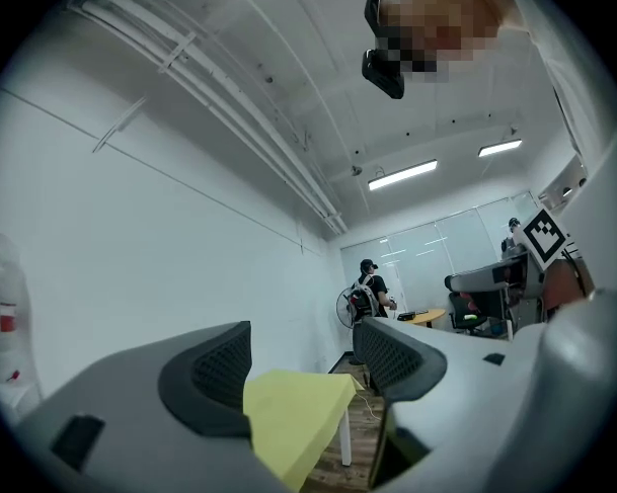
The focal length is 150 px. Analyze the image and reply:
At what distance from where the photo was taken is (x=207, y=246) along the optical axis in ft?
3.196

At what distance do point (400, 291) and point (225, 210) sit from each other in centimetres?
304.5

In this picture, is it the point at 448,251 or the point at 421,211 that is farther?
the point at 421,211

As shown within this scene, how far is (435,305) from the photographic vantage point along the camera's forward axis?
225.7 centimetres

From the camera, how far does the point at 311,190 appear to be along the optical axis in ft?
6.870

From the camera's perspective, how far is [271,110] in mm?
1378

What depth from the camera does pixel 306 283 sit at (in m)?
2.129

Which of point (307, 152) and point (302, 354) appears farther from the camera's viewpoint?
point (307, 152)

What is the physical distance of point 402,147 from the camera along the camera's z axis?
219.5cm

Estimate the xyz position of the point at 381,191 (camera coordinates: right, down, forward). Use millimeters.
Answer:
(1664, -1251, 3209)

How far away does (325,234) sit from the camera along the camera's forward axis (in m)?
3.588

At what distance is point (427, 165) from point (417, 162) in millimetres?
897

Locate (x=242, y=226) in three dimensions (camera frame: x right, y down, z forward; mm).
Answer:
(-616, -191, 1357)

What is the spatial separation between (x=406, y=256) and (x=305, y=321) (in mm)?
2272

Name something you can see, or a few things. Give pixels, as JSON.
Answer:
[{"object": "tablecloth", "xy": [295, 418]}]

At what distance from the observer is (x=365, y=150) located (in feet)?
8.212

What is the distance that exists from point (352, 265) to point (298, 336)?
196.8 cm

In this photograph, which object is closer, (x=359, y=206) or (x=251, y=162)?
(x=251, y=162)
